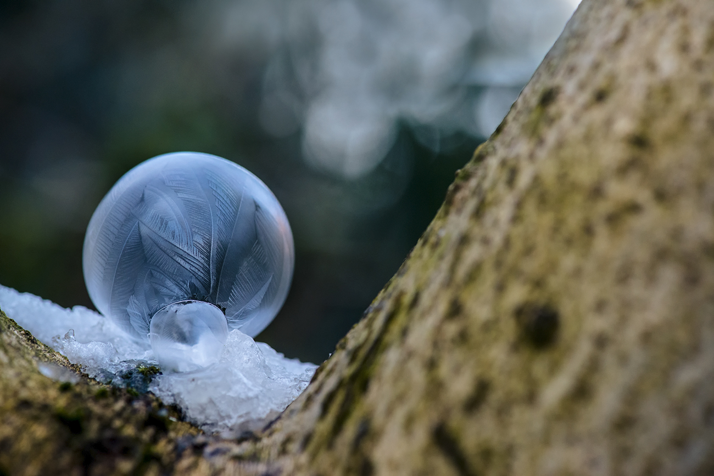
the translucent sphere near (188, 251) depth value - 5 inches
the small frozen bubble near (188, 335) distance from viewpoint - 5 inches
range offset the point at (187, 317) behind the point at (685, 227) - 2 inches
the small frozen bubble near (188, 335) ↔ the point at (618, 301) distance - 3 inches
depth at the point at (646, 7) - 3 inches
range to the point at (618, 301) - 3 inches
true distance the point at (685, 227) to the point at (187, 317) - 4 inches
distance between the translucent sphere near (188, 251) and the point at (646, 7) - 4 inches
